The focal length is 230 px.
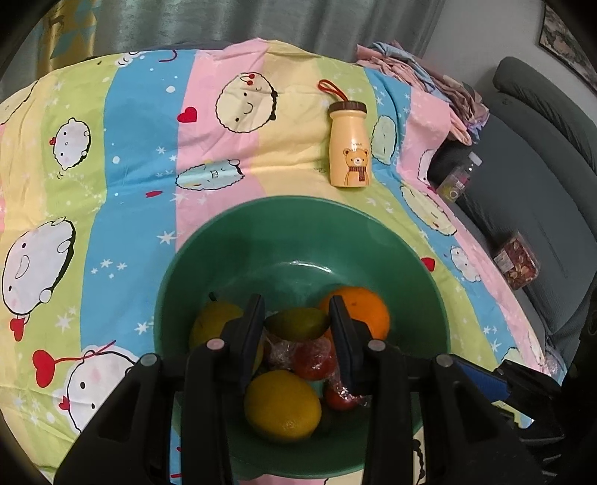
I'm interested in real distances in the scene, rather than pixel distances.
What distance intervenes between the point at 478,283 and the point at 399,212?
0.676ft

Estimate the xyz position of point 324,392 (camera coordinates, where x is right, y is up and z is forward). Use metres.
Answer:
(0.019, -0.114, 0.149)

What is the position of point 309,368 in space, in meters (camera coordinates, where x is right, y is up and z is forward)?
(0.007, -0.086, 0.142)

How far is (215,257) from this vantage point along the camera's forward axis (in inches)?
6.74

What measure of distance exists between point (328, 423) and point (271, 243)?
0.537 feet

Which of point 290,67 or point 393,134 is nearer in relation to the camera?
point 290,67

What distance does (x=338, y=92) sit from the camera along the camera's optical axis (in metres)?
0.31

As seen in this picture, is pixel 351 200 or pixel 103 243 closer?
pixel 103 243

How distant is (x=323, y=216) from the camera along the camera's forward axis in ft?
0.67

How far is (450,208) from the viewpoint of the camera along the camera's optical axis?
51.6 cm

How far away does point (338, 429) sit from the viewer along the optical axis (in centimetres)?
13.0

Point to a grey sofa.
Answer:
(541,179)

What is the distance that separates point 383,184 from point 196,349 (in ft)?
1.44

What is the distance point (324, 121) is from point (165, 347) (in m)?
0.37

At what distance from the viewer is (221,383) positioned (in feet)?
0.21

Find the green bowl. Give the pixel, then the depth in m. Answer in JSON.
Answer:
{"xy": [299, 239], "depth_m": 0.216}

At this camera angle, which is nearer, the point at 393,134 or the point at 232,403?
the point at 232,403

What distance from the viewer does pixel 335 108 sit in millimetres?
311

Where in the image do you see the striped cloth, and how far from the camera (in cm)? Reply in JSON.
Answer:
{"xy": [131, 149], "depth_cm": 23.8}

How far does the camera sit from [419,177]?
53.4 cm
